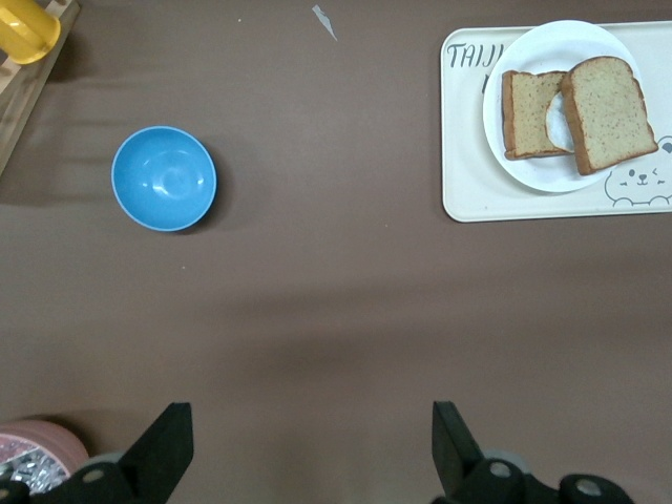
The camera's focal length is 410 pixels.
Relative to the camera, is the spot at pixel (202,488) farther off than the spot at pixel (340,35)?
Yes.

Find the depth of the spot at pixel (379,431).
638 mm from the camera.

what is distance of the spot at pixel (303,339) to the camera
614 mm from the camera.

